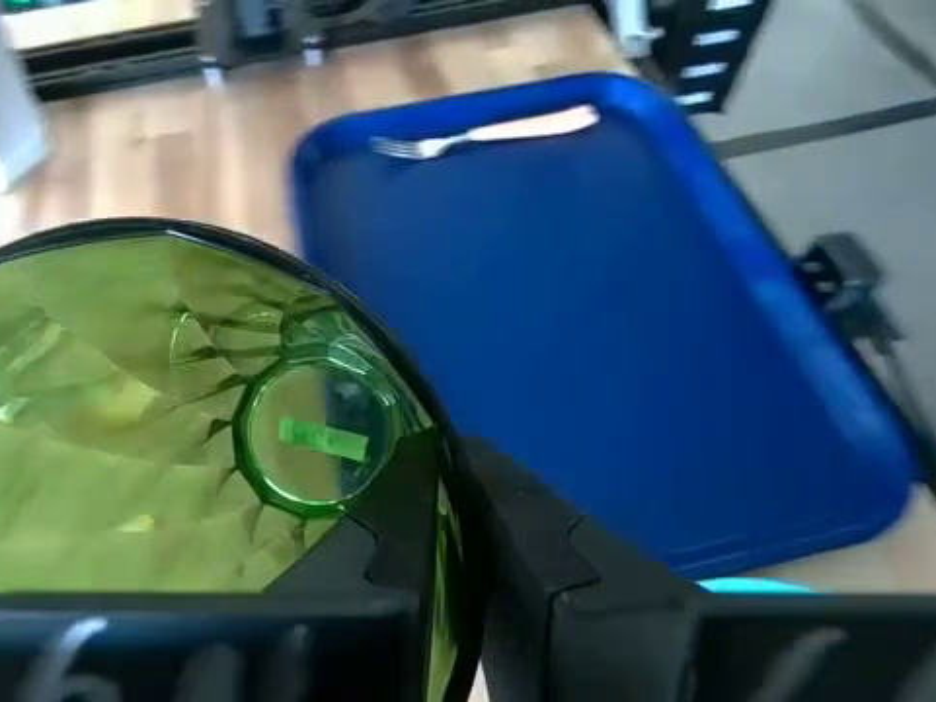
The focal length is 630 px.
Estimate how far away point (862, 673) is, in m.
0.037
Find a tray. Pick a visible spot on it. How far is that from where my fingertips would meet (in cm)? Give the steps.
Where the fingertips would meet: at (451, 466), depth ≈ 11.0 cm
Tray: at (568, 264), depth ≈ 50.8 cm
Forward = object depth − fingertip depth = 50.8 − 11.0 = 39.8 cm
Right of the fingertips ≈ 13.1 cm
Down from the fingertips ≈ -9.3 cm
Straight-line distance = √(forward² + right² + down²) = √(39.8² + 13.1² + (-9.3)²) = 42.9 cm
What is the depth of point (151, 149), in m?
0.615
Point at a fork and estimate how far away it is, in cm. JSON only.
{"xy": [558, 123], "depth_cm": 60.1}
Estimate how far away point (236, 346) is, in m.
0.141
